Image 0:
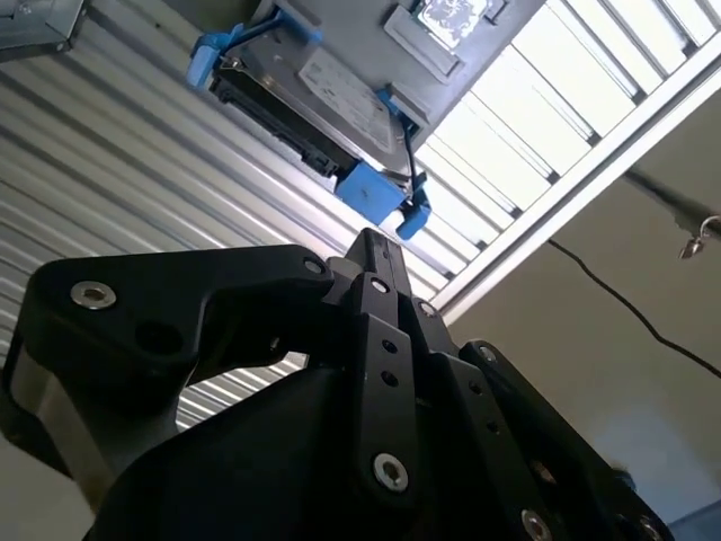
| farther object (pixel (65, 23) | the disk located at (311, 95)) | pixel (65, 23) |
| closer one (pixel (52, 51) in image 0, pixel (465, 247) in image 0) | pixel (52, 51) in image 0 |
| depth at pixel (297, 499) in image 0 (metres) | 0.061 |
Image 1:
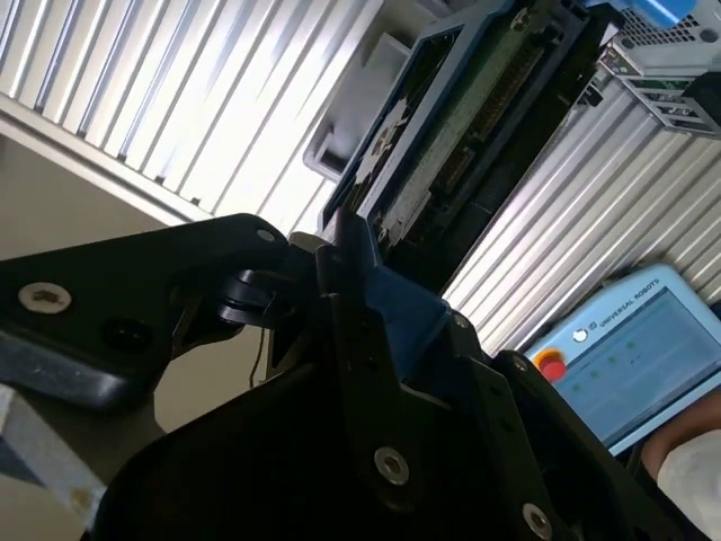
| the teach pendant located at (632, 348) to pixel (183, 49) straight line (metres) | 0.587 |
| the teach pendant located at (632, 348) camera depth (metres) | 0.534 |
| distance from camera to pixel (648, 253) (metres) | 0.517 |
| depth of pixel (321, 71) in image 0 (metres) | 0.242 |
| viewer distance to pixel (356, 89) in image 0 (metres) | 0.271 |
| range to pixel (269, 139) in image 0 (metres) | 0.340 |
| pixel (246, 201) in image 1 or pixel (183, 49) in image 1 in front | pixel (183, 49) in image 1 |
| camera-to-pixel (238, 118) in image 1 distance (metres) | 0.425 |
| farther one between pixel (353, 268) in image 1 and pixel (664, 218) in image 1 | pixel (664, 218) in image 1 |
